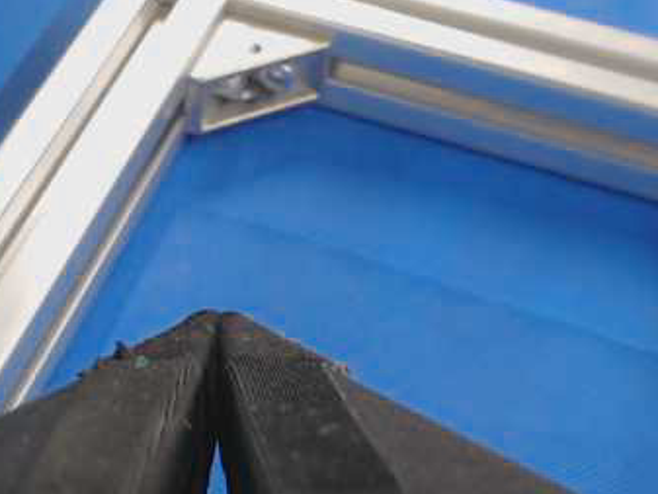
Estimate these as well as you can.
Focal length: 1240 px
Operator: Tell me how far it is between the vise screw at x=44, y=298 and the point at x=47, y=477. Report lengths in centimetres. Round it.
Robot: Not in this picture
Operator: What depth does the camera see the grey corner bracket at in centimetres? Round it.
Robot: 30
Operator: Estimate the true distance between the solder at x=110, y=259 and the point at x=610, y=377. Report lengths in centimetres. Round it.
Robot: Can't see any solder
